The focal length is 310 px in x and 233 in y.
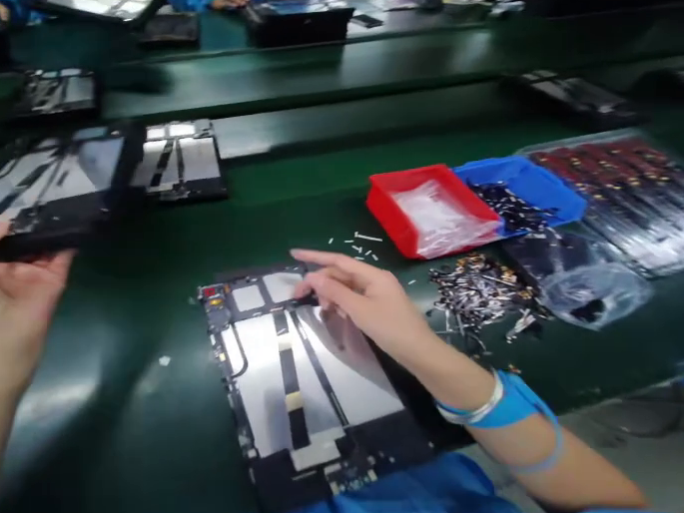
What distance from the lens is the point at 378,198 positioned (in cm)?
40.1

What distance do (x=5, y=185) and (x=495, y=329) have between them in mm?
533

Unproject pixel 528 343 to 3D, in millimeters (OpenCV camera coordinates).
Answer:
(189, 119, 397)

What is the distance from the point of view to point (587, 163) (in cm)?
53.1

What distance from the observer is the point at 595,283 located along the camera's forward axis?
386 mm

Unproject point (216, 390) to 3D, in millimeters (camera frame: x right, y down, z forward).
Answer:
(-114, 161, 283)

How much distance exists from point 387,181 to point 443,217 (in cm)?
9.3

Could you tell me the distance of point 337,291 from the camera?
0.257m

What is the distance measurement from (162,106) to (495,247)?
0.741 m

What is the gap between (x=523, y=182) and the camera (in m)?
0.484

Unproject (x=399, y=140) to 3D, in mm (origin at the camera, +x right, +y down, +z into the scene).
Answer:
(94, -257, 526)

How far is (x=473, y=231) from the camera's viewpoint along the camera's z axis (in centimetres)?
38.3

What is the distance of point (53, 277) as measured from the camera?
0.214 metres

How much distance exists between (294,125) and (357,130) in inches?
4.67

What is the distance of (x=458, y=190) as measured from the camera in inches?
16.43

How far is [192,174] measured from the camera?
16.29 inches

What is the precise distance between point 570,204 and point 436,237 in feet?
0.647
